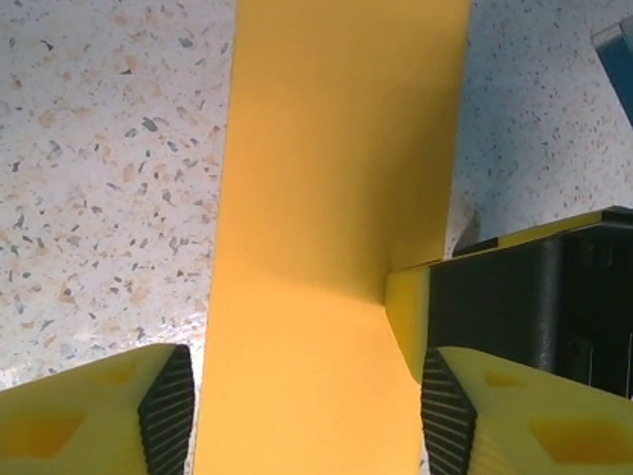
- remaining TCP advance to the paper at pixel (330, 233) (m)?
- Looks like 0.108 meters.
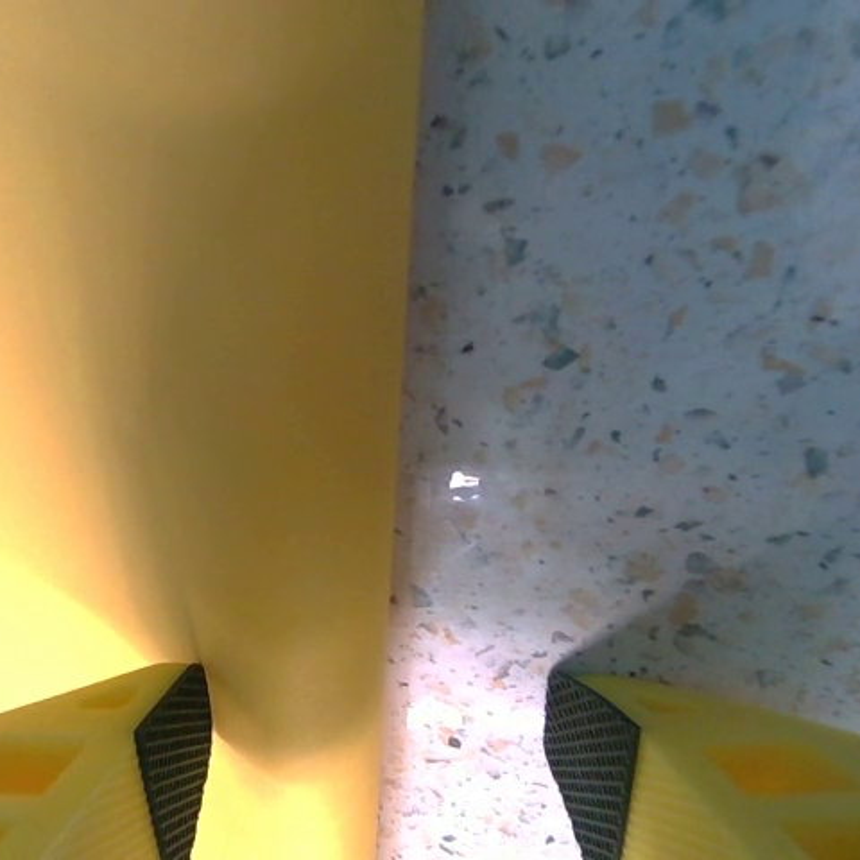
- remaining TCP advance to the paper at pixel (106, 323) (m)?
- Looks like 0.010 meters.
